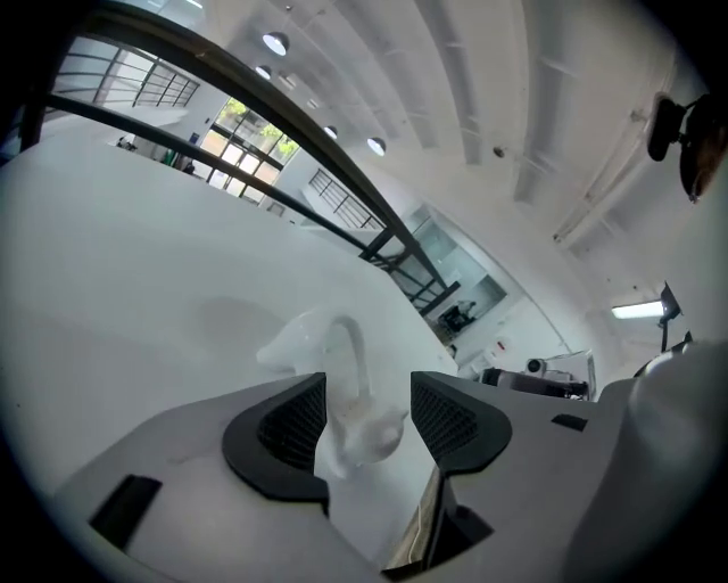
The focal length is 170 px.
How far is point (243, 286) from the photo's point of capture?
7.94 inches

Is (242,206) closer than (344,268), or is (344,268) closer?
(242,206)

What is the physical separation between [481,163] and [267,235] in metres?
5.096

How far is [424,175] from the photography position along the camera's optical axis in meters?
4.168

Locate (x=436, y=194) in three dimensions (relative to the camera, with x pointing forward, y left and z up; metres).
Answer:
(3.967, -1.797, 2.511)

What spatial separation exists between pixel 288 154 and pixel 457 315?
9.143 m

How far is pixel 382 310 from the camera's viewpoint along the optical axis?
53.2 cm

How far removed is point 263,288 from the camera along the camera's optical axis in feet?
0.743

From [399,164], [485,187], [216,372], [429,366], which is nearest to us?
[216,372]

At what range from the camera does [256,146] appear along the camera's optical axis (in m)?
4.593

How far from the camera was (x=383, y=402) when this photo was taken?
0.775 ft

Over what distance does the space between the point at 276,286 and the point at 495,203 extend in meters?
4.756

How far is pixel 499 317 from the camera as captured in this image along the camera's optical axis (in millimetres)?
3987

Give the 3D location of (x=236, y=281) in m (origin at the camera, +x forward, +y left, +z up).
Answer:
(0.195, 0.173, 0.011)

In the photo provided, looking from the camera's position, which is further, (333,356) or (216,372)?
(333,356)

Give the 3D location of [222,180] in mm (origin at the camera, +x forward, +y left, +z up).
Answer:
(4626, 5392, 4108)

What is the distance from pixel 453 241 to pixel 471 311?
2405 mm

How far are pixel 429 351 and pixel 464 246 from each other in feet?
18.137

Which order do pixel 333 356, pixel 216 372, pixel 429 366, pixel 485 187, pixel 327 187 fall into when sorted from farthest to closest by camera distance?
pixel 327 187
pixel 485 187
pixel 429 366
pixel 333 356
pixel 216 372

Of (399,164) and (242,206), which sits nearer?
(242,206)

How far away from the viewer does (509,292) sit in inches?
171.77

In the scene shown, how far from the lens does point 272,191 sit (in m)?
0.477

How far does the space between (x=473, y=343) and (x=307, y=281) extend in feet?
16.298
